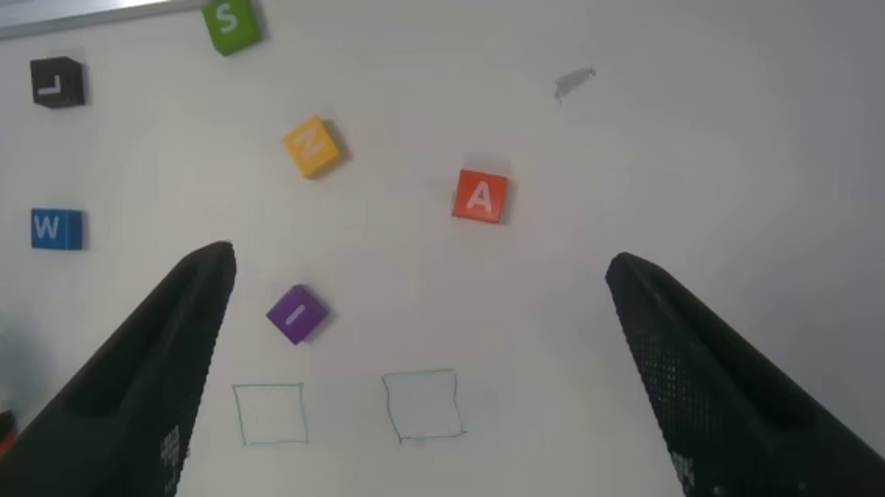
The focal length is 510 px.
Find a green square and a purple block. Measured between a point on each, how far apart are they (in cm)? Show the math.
Green square: pixel (233, 22), depth ~ 33.1 cm
Purple block: pixel (299, 311), depth ~ 34.3 cm
Difference across the image ~ 19.5 cm
Depth difference = 34.3 - 33.1 = 1.2 cm
Total distance = sqrt(difference across the image**2 + depth difference**2) = sqrt(19.5**2 + 1.2**2) = 19.5 cm
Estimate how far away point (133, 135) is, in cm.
36.5
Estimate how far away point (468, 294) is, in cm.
34.2
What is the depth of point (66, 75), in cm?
35.3
